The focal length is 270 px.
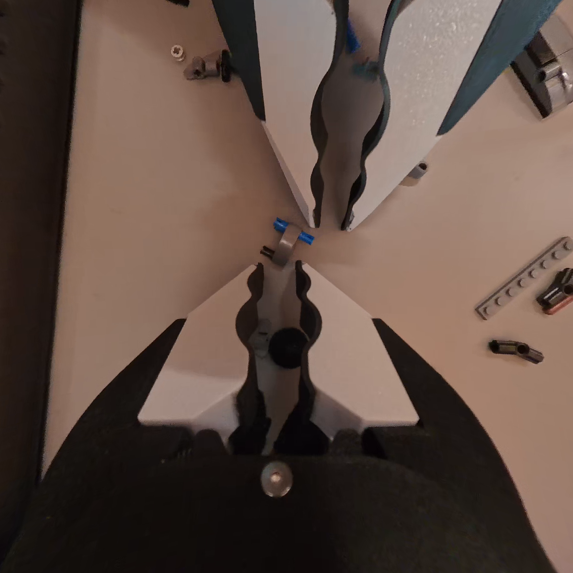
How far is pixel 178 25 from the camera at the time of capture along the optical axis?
171 mm

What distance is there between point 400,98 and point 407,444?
0.10m

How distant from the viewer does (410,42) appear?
8.1 centimetres

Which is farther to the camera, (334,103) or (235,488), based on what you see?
(334,103)

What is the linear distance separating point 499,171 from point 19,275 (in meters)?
0.28

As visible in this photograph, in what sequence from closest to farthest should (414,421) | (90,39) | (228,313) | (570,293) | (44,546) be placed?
(44,546)
(414,421)
(228,313)
(570,293)
(90,39)

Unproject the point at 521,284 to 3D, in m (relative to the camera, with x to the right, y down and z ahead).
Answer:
(0.131, 0.000, 0.154)

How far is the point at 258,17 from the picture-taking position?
8.3 cm

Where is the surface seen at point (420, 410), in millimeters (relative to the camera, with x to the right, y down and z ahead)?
(32, 30, 66)

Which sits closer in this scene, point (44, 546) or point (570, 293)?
point (44, 546)

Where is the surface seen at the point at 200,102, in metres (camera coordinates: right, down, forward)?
(-0.054, -0.113, 0.168)

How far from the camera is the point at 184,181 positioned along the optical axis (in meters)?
0.17

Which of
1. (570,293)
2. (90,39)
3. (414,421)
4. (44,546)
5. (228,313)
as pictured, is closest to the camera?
(44,546)

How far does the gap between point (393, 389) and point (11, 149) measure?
0.22m

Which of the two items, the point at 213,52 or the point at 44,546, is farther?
the point at 213,52

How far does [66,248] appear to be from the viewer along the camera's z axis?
0.539 ft

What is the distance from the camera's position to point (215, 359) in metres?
0.08

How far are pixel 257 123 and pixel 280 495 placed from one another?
0.18 m

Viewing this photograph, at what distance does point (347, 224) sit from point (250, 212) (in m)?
0.06

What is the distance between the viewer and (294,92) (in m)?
0.10

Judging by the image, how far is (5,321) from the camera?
5.69 inches

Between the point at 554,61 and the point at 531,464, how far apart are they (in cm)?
22.1

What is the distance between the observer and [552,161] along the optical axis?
16.2 centimetres
